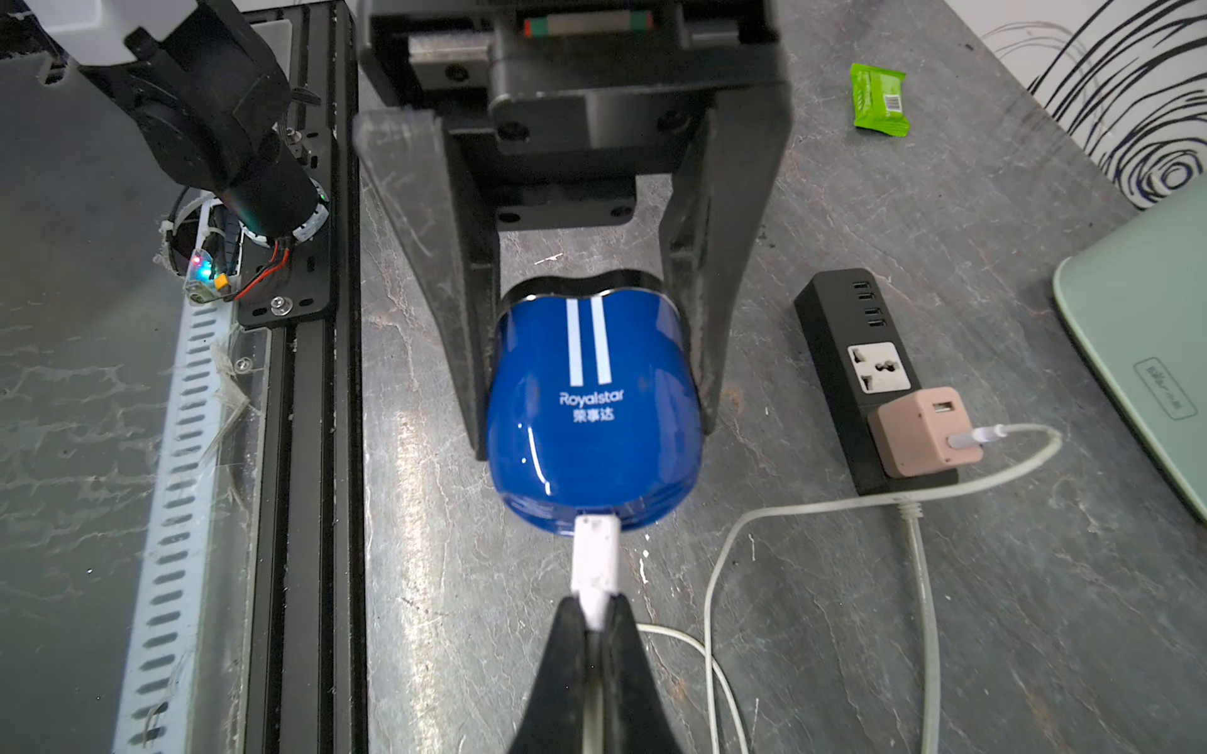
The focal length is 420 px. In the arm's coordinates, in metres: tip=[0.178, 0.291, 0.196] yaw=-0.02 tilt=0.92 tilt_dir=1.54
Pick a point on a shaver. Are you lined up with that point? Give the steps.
Shaver: at (590, 404)
Where the gripper would land if it went straight down: (591, 603)
Error right in the picture ≈ -0.002 m
Error up in the picture ≈ 0.040 m
Picture right, in the arm's axes = (cos(yaw), sin(yaw)) = (cos(-0.02), sin(-0.02)) = (1.000, -0.020)
Picture up, in the arm's axes = (-sin(yaw), cos(yaw)) = (0.020, 1.000)
Move = error right × picture right + error up × picture up = -0.002 × (1.000, -0.020) + 0.040 × (0.020, 1.000) = (-0.001, 0.040) m
Target = tip + move = (0.178, 0.291) + (-0.001, 0.040) = (0.177, 0.331) m
Length of the move = √((-0.001)² + 0.040²) = 0.040 m
Lined up (within 0.02 m)? 0.040 ≥ 0.02, so no
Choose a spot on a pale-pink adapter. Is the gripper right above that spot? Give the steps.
Pale-pink adapter: at (922, 430)
Where the gripper would land if it went straight down: (591, 603)
Error right in the picture ≈ 0.182 m
Error up in the picture ≈ 0.082 m
Picture right, in the arm's axes = (cos(yaw), sin(yaw)) = (cos(-0.02), sin(-0.02)) = (1.000, -0.020)
Picture up, in the arm's axes = (-sin(yaw), cos(yaw)) = (0.020, 1.000)
Move = error right × picture right + error up × picture up = 0.182 × (1.000, -0.020) + 0.082 × (0.020, 1.000) = (0.184, 0.078) m
Target = tip + move = (0.178, 0.291) + (0.184, 0.078) = (0.362, 0.369) m
Length of the move = √(0.184² + 0.078²) = 0.200 m
Lined up (within 0.02 m)? 0.200 ≥ 0.02, so no
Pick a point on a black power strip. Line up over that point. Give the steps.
Black power strip: at (842, 338)
Where the gripper would land if it went straight down: (591, 603)
Error right in the picture ≈ 0.178 m
Error up in the picture ≈ 0.160 m
Picture right, in the arm's axes = (cos(yaw), sin(yaw)) = (cos(-0.02), sin(-0.02)) = (1.000, -0.020)
Picture up, in the arm's axes = (-sin(yaw), cos(yaw)) = (0.020, 1.000)
Move = error right × picture right + error up × picture up = 0.178 × (1.000, -0.020) + 0.160 × (0.020, 1.000) = (0.181, 0.156) m
Target = tip + move = (0.178, 0.291) + (0.181, 0.156) = (0.359, 0.447) m
Length of the move = √(0.181² + 0.156²) = 0.239 m
Lined up before moving (within 0.02 m)? 0.239 ≥ 0.02, so no
